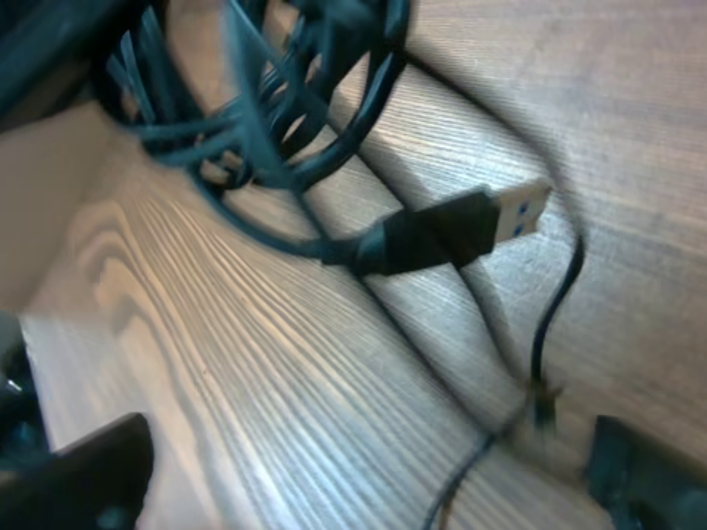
Measured from the camera, the surface at 330,215 is 33.3 centimetres away.
The distance from the camera to the surface at 647,43 exceeds that to the surface at 629,340 by 3.4 centimetres.
The camera's distance to the surface at 189,39 is greater than its distance to the surface at 530,134 by 40.0 centimetres.
